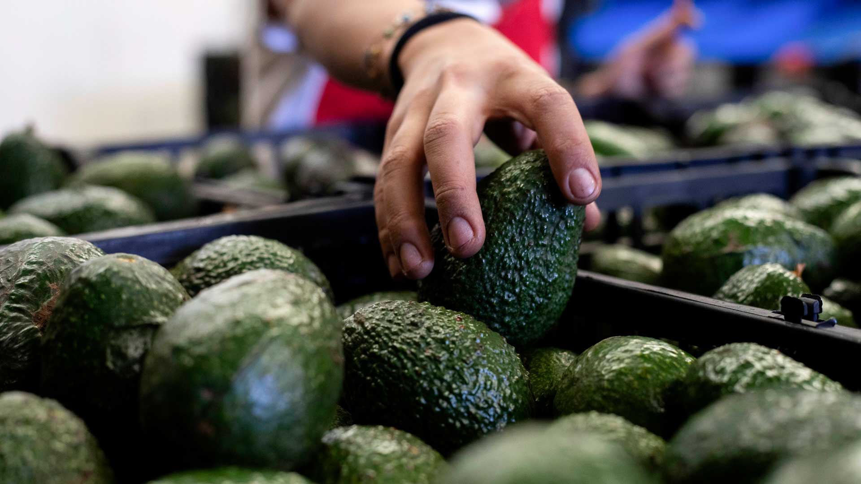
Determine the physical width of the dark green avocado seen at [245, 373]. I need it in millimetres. 75 mm
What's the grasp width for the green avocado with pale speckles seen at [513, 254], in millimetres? 74 mm
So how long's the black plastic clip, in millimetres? 27 mm
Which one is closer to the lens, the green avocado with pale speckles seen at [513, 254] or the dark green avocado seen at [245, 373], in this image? The dark green avocado
